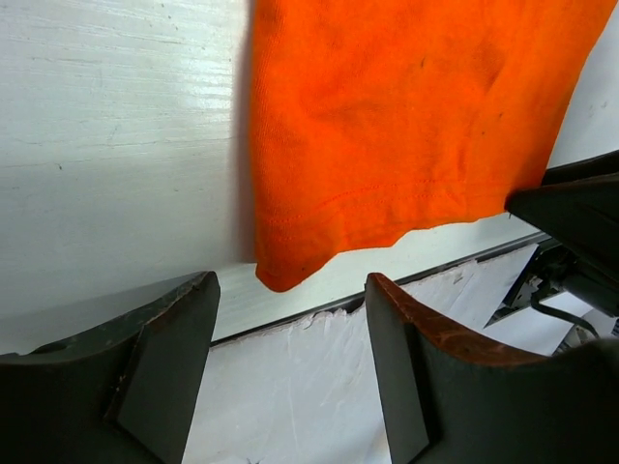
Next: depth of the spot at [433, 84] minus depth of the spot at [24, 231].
Along the optical axis, the spot at [433, 84] is offset behind the spot at [24, 231] by 0.053 metres.
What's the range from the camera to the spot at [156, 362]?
The camera is separated from the spot at [156, 362] by 0.089 metres.
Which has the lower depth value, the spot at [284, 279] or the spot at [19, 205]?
Depth-wise, of the spot at [284, 279] and the spot at [19, 205], the nearer is the spot at [19, 205].
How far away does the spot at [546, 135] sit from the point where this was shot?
Measured from the camera, the spot at [546, 135] is 0.227 metres away.
